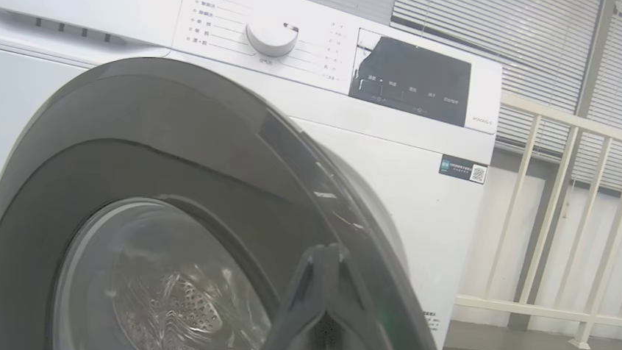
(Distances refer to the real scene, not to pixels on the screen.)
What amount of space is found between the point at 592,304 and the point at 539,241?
0.377 metres

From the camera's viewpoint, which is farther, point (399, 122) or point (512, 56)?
point (512, 56)

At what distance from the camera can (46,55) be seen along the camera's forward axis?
0.366m

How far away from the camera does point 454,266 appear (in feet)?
1.449

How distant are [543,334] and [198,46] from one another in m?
1.706

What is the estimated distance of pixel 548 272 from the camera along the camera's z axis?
4.214 ft

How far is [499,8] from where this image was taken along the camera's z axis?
1.177 metres

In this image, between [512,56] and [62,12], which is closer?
[62,12]

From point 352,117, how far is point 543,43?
1162 millimetres

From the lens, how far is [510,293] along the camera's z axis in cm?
129.7

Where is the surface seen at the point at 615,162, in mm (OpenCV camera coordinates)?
(1092, -48, 1208)

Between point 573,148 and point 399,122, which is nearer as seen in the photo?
point 399,122

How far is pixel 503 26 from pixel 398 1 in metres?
0.378

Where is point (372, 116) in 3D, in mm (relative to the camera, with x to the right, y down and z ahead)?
(72, -68, 418)

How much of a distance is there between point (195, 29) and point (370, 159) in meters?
0.231

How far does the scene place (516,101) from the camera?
97.3cm

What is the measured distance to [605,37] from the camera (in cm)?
122.0

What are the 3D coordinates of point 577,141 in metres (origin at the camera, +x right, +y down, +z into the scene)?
(0.874, -0.111, 1.122)

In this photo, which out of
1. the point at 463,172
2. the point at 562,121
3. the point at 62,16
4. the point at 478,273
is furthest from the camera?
the point at 478,273

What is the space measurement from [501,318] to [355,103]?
1.410 meters

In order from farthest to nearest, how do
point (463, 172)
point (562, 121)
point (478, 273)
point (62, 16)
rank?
point (478, 273) → point (562, 121) → point (463, 172) → point (62, 16)

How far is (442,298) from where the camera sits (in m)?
0.444

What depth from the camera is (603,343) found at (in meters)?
1.369
